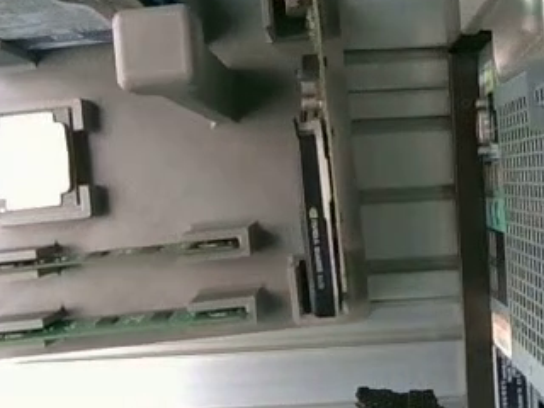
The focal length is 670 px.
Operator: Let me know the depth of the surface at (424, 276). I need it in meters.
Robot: In camera coordinates, the surface at (424, 276) has a depth of 0.374 meters.
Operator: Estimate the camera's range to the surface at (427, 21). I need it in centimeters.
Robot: The range from the camera to the surface at (427, 21) is 37.0 centimeters.
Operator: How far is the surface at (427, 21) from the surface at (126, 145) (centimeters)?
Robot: Between the surface at (427, 21) and the surface at (126, 145), the distance is 18.3 centimeters.
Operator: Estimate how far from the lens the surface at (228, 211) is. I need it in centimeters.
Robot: The camera sees the surface at (228, 211) at a depth of 37.7 centimeters.
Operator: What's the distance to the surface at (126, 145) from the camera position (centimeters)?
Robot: Seen from the camera, the surface at (126, 145) lies at a depth of 38.3 centimeters.
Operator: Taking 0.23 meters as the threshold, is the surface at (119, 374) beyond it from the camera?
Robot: Yep.
